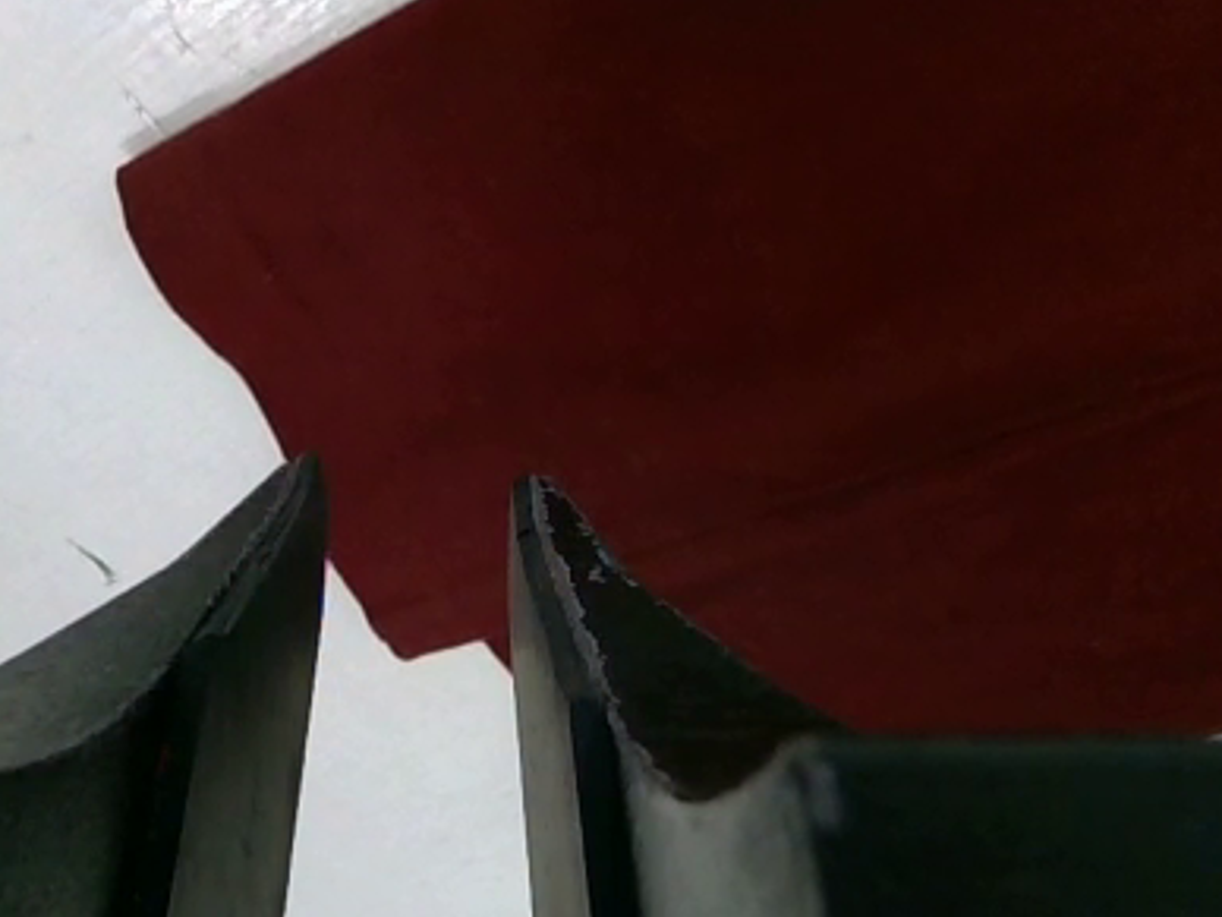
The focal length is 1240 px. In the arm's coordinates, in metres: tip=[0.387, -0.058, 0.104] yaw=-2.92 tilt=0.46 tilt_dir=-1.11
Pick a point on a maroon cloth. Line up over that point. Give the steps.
Maroon cloth: pixel (943, 209)
Spot straight below the gripper: (494, 250)
Gap right in the image ≈ 0.078 m
Gap up in the image ≈ 0.011 m
Image right, in the arm's axes = (cos(yaw), sin(yaw)) = (cos(-2.92), sin(-2.92)) = (-0.976, -0.220)
Image up, in the arm's axes = (-sin(yaw), cos(yaw)) = (0.220, -0.976)
Move = gap right × image right + gap up × image up = 0.078 × (-0.976, -0.220) + 0.011 × (0.220, -0.976) = (-0.074, -0.028) m
Goal = tip + move = (0.387, -0.058) + (-0.074, -0.028) = (0.313, -0.086) m
Distance to move = √((-0.074)² + (-0.028)²) = 0.079 m
Lined up before the move (within 0.02 m)? 0.079 ≥ 0.02, so no
